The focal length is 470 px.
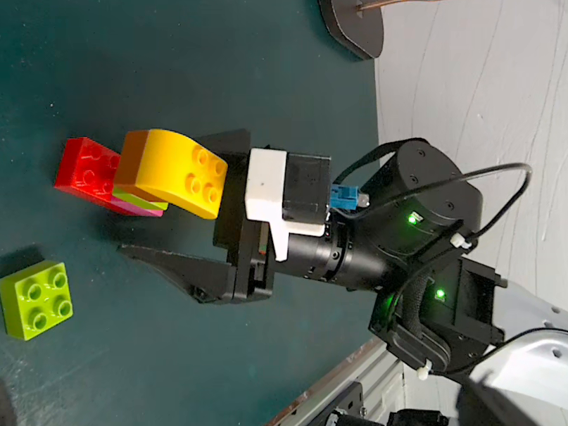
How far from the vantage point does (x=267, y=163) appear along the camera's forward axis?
0.885 ft

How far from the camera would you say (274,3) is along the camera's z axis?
20.34 inches

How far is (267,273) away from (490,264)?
57.2cm

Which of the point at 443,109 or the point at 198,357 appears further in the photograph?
the point at 443,109

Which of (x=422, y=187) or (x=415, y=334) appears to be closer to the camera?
(x=422, y=187)

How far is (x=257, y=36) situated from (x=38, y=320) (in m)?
0.34

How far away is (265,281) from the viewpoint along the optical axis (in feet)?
1.03

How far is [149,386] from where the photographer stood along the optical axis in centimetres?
36.2

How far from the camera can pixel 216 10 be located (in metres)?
0.42

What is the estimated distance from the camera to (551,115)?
731 millimetres

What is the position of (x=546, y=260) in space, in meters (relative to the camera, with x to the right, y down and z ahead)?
(0.379, 0.059, 0.747)

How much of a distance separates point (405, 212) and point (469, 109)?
53.8 cm

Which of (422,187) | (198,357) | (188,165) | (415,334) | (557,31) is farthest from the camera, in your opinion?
(557,31)

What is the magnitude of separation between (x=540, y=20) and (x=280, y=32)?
44.9 cm

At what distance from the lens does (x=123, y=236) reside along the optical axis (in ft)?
1.10

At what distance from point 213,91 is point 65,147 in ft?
0.55

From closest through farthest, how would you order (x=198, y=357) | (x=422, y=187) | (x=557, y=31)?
(x=422, y=187)
(x=198, y=357)
(x=557, y=31)

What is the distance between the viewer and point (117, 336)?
0.33 meters

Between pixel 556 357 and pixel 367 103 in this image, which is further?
pixel 367 103

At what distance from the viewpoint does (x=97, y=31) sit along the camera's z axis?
1.011ft

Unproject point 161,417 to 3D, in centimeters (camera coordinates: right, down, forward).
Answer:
(-9.5, 14.2, 37.3)

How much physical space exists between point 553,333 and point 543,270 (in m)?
0.45

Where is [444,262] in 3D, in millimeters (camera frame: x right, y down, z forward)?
(101, 28, 323)
